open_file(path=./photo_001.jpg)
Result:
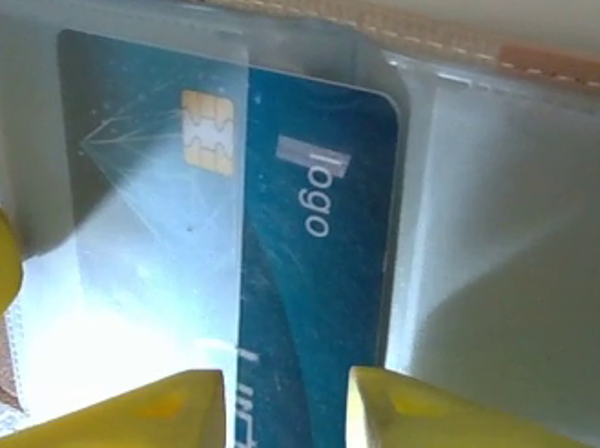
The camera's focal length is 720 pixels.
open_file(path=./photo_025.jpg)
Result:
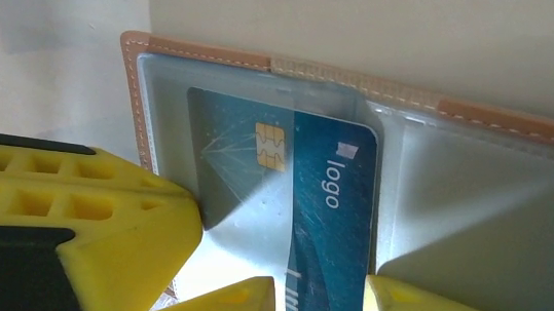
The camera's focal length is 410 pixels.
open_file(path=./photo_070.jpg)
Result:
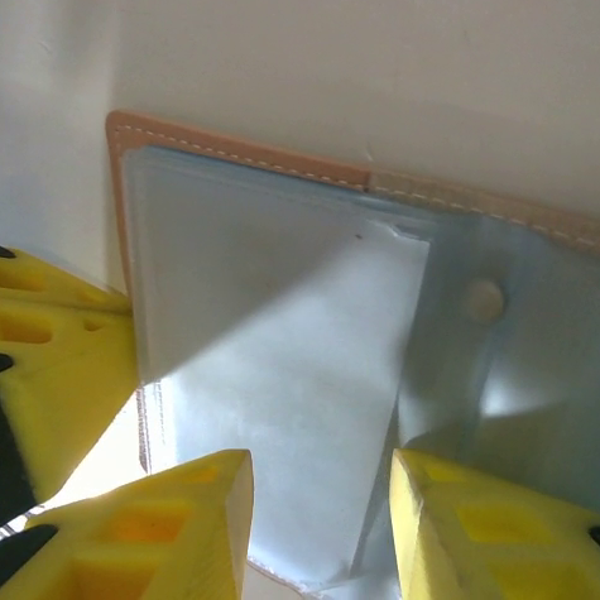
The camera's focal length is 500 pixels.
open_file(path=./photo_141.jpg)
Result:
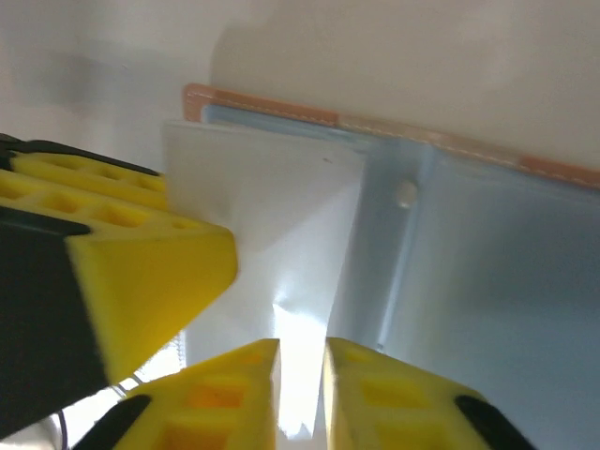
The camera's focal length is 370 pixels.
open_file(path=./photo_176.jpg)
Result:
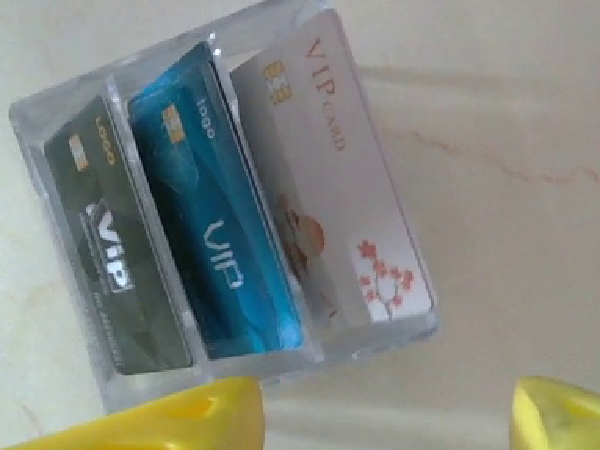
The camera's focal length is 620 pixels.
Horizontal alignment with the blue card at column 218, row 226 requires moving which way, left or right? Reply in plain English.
Relative to my fingers, the blue card at column 218, row 226 is on my left.
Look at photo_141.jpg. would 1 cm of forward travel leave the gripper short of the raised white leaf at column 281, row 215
yes
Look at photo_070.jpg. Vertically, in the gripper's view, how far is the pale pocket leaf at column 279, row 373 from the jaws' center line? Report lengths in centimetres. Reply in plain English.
The up/down offset of the pale pocket leaf at column 279, row 373 from the tool axis, in the gripper frame, is 1.3 cm up.
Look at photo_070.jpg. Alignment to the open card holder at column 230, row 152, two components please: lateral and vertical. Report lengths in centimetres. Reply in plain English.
Aiming the tool tip at the open card holder at column 230, row 152 without moving forward requires 1.7 cm to the left and 5.5 cm up.
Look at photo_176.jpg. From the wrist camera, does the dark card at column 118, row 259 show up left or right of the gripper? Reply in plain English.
The dark card at column 118, row 259 is positioned to the gripper's left.
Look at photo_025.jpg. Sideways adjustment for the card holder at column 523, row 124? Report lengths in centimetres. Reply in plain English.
Measured left/right from the fingertips, the card holder at column 523, row 124 sits 3.4 cm to the right.
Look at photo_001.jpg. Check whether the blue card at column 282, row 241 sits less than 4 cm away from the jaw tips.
yes
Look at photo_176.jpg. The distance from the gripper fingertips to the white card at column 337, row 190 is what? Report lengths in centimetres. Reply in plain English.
The white card at column 337, row 190 sits 8.8 cm from the gripper's fingertips.
